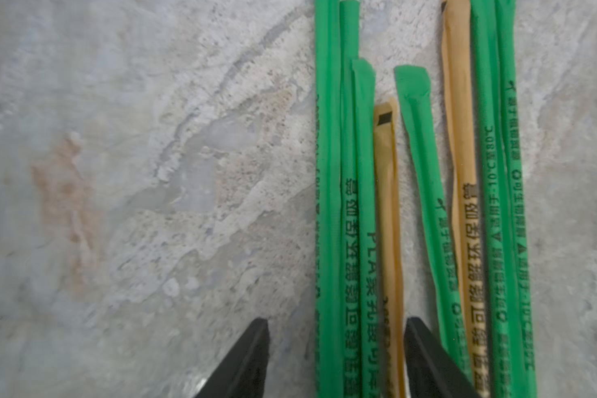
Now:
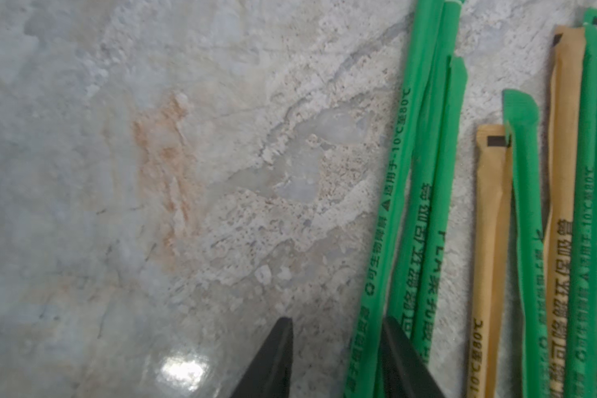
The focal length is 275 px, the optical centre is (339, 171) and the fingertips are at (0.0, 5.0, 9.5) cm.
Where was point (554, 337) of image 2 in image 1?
[472, 302]
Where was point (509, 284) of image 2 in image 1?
[422, 257]
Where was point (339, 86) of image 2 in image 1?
[225, 95]
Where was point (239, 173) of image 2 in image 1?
[136, 196]
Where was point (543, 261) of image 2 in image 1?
[450, 228]
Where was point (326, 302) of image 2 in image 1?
[237, 304]
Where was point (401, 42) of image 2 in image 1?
[283, 42]
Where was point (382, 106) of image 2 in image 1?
[271, 107]
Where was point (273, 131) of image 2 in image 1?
[165, 150]
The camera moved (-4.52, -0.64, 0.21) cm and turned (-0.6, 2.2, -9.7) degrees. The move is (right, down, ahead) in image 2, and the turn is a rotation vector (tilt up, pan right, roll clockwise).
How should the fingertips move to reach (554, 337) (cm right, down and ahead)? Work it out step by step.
Same point in image 1: (472, 302)
Lens distortion: small
With the camera's turn undone = (472, 302) rotated by (0.6, -2.2, 9.7) degrees = (436, 316)
Disparity in x = 436 - 554 = -118 px
Pixels from centre = 436 - 339 = 97 px
Depth = (focal length * move right - pixels from centre * move ahead) / disparity = (275 * (-4.52) - 97 * 0.21) / (-118) = (-1243 - 20.37) / (-118) = -1263.37 / (-118) = 10.7 cm
Right of the camera: about 8.4 cm
Down from the camera: about 6.1 cm
From the fingertips = (right, down, depth) - fingertips = (8.4, 6.1, 10.7) - (0.0, 5.0, 9.5) = (8.4, 1.1, 1.2) cm
Between the fingers? no
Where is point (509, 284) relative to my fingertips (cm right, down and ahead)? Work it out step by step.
Same point in image 1: (422, 257)
Lens distortion: small
With the camera's turn undone = (422, 257) rotated by (0.6, -2.2, 9.7) degrees = (395, 265)
Disparity in x = 395 - 509 = -114 px
Pixels from centre = 395 - 339 = 56 px
Depth = (focal length * move right - pixels from centre * move ahead) / disparity = (275 * (-4.52) - 56 * 0.21) / (-114) = (-1243 - 11.76) / (-114) = -1254.76 / (-114) = 11.0 cm
Right of the camera: about 6.8 cm
Down from the camera: about 4.3 cm
From the fingertips = (right, down, depth) - fingertips = (6.8, 4.3, 11.0) - (0.0, 5.0, 9.5) = (6.8, -0.7, 1.5) cm
Between the fingers? no
